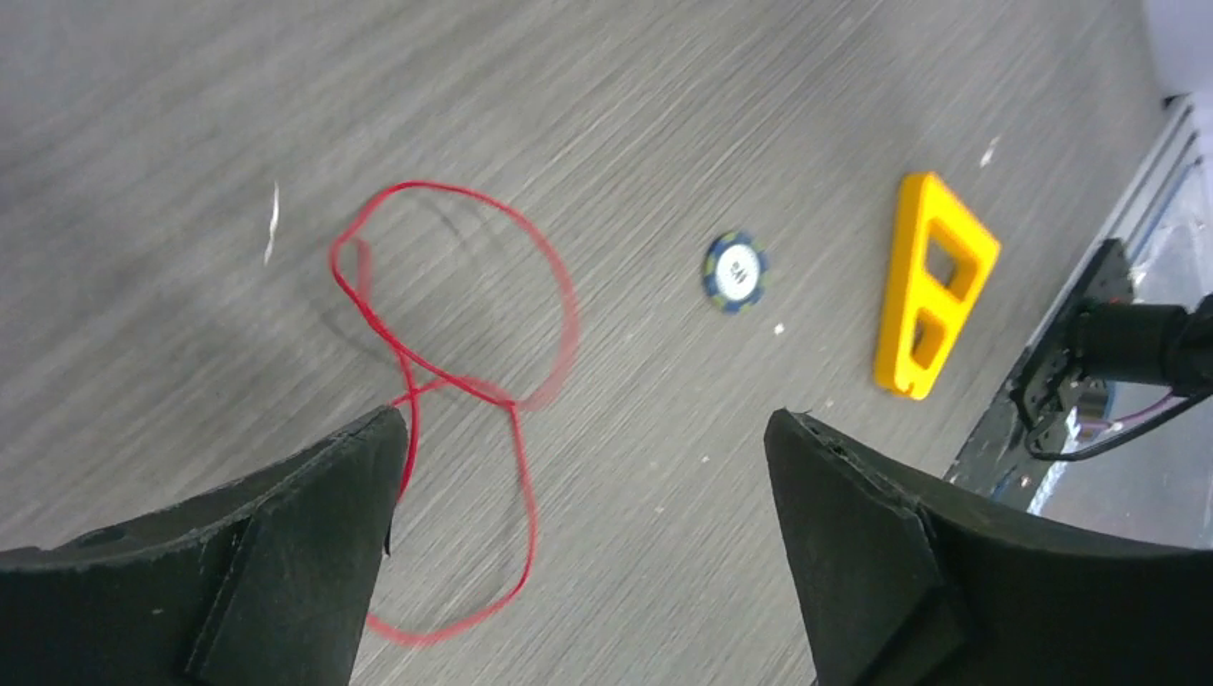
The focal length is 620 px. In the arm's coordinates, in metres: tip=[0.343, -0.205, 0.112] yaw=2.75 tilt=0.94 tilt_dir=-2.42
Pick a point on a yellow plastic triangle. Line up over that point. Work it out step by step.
Yellow plastic triangle: pixel (929, 306)
Spot straight below the gripper: (456, 377)
Error right in the picture ≈ 0.289 m
Error up in the picture ≈ 0.028 m
Picture right, in the arm's axes = (cos(yaw), sin(yaw)) = (cos(2.75), sin(2.75)) = (-0.924, 0.382)
Picture up, in the arm's axes = (-sin(yaw), cos(yaw)) = (-0.382, -0.924)
Move = error right × picture right + error up × picture up = 0.289 × (-0.924, 0.382) + 0.028 × (-0.382, -0.924) = (-0.278, 0.085) m
Goal = tip + move = (0.343, -0.205) + (-0.278, 0.085) = (0.065, -0.120) m
Length of the move = √((-0.278)² + 0.085²) = 0.291 m
Already lined up (within 0.02 m)? 0.291 ≥ 0.02, so no
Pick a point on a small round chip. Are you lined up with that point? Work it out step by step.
Small round chip: pixel (734, 265)
Spot straight below the gripper: (456, 377)
Error right in the picture ≈ 0.140 m
Error up in the picture ≈ 0.048 m
Picture right, in the arm's axes = (cos(yaw), sin(yaw)) = (cos(2.75), sin(2.75)) = (-0.924, 0.382)
Picture up, in the arm's axes = (-sin(yaw), cos(yaw)) = (-0.382, -0.924)
Move = error right × picture right + error up × picture up = 0.140 × (-0.924, 0.382) + 0.048 × (-0.382, -0.924) = (-0.148, 0.009) m
Goal = tip + move = (0.343, -0.205) + (-0.148, 0.009) = (0.195, -0.196) m
Length of the move = √((-0.148)² + 0.009²) = 0.148 m
Lined up (within 0.02 m)? 0.148 ≥ 0.02, so no
